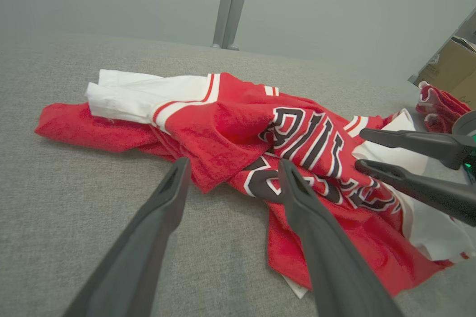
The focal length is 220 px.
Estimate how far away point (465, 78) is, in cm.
82.1
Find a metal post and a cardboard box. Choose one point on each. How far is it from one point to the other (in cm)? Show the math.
Metal post: at (223, 21), depth ≈ 56.3 cm
Cardboard box: at (466, 72), depth ≈ 81.4 cm
Gap in the image plane ≈ 96.4 cm
Depth gap = 81.4 − 56.3 = 25.1 cm
Distance = √(gap in the image plane² + depth gap²) = √(96.4² + 25.1²) = 99.6 cm
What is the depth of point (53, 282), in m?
0.113
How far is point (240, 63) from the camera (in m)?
0.316
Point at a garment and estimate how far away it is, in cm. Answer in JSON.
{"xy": [218, 131], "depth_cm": 15.1}
